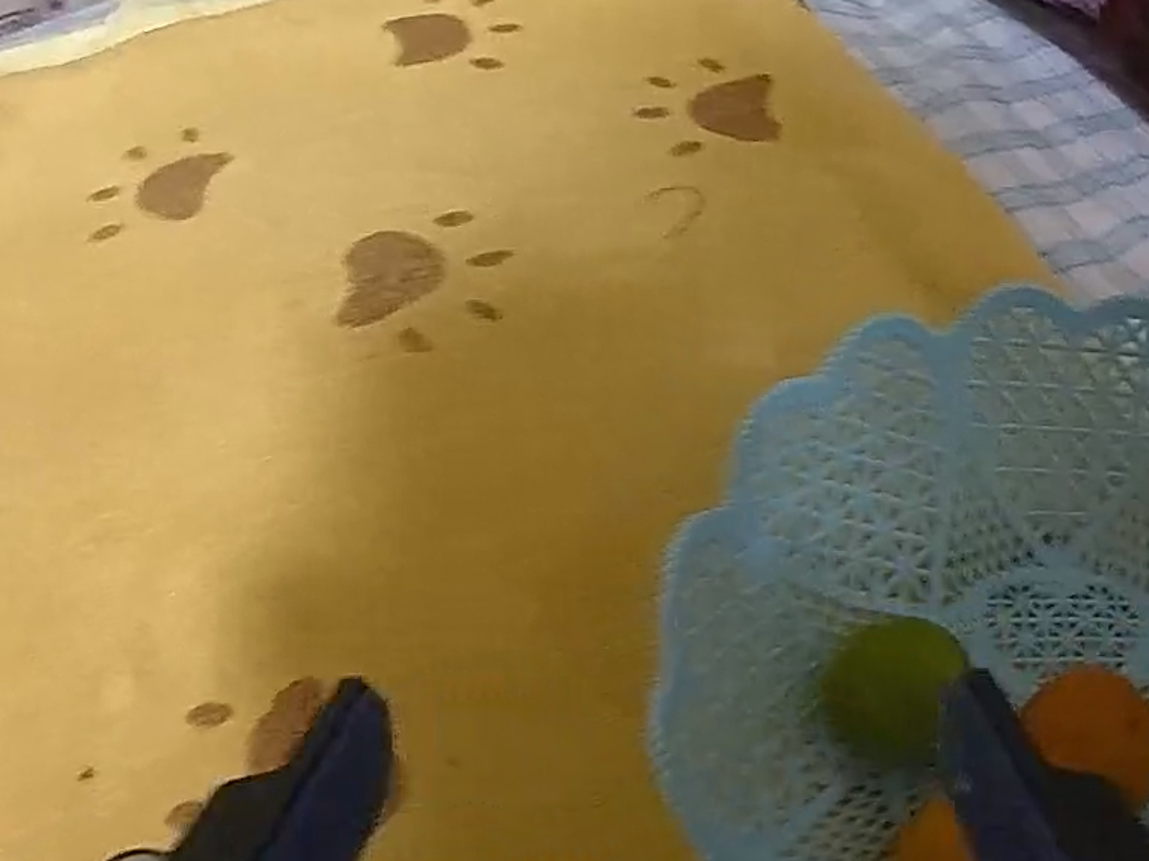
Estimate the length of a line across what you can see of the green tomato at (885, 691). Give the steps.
True size ≈ 3.4 cm
Edge pixels: (864, 756), (911, 617)
Size in the image = √((911 - 864)² + (756 - 617)²) = 147 px
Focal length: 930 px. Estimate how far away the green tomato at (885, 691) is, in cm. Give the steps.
Distance = focal length × true size / size in the image = 930 × 3.4 / 147 = 21.5 cm
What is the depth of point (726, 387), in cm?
27.5
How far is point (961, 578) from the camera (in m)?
0.243
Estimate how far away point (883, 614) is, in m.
0.234
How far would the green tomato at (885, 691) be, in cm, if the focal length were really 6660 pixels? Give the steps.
Distance = focal length × true size / size in the image = 6660 × 3.4 / 147 = 154.0 cm
